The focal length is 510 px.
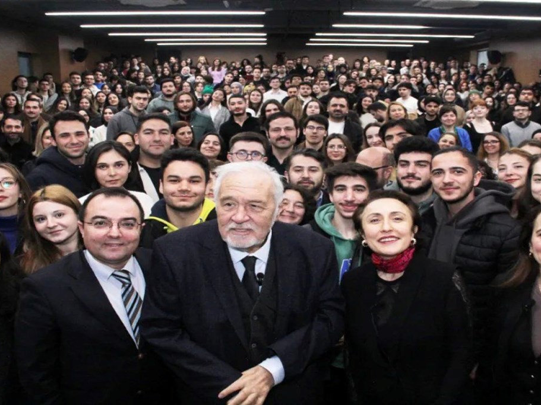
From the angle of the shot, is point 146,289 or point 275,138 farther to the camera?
point 275,138

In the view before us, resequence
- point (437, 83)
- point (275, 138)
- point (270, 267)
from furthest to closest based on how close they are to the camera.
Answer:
point (437, 83) → point (275, 138) → point (270, 267)

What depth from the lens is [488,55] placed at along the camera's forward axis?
57.0 ft

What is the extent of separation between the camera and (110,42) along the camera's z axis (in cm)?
1896

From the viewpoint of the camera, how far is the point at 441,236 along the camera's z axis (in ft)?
8.91

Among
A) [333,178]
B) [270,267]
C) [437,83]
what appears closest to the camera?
[270,267]

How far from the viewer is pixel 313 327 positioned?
2008mm

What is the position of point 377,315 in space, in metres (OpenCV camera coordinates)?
(0.45, 0.48, 2.14)

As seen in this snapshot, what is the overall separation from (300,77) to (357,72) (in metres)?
3.04

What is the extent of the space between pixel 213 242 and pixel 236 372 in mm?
498

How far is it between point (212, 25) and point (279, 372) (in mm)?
12620

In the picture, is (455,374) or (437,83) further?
(437,83)

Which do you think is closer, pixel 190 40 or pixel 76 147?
pixel 76 147

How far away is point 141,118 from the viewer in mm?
4361

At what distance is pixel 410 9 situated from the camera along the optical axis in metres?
10.6

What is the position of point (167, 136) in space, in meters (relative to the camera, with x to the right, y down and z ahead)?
(-0.83, -0.53, 4.21)

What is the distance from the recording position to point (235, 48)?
71.9ft

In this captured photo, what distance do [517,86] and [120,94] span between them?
8.61 metres

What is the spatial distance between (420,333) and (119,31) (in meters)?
15.1

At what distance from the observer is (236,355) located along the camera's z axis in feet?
6.41

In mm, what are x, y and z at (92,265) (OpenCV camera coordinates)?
(-750, 266, 2209)

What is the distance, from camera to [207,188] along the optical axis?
362 centimetres

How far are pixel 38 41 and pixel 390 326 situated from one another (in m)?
16.0
